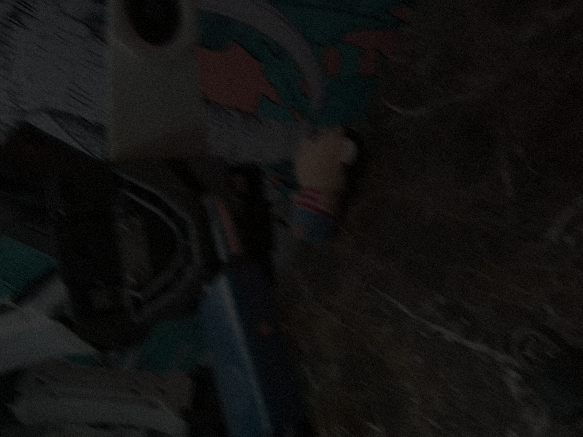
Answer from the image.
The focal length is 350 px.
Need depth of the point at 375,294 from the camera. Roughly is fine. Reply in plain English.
From where the picture was taken, the point at 375,294 is about 423 mm away.
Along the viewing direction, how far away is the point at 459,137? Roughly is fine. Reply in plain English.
The z-distance from the camera to the point at 459,137 is 408 mm.
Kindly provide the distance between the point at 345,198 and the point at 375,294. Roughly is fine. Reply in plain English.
Taking depth into account, the point at 345,198 and the point at 375,294 are 203 mm apart.
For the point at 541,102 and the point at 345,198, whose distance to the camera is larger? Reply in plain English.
Of the point at 541,102 and the point at 345,198, the camera is farther from the point at 345,198.
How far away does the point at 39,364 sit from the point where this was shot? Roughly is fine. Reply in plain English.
The point at 39,364 sits 386 mm from the camera.
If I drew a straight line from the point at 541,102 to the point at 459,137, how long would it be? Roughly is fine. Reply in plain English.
distance from the point at 541,102 to the point at 459,137 is roughly 82 mm
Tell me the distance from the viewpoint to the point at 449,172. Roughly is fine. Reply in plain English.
From the viewpoint of this photo, the point at 449,172 is 400 mm away.
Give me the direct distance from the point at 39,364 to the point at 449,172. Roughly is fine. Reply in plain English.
The 3D distance between the point at 39,364 and the point at 449,172 comes to 512 mm.
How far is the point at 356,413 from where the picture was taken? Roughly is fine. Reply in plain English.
The scene depth at the point at 356,413 is 371 mm.
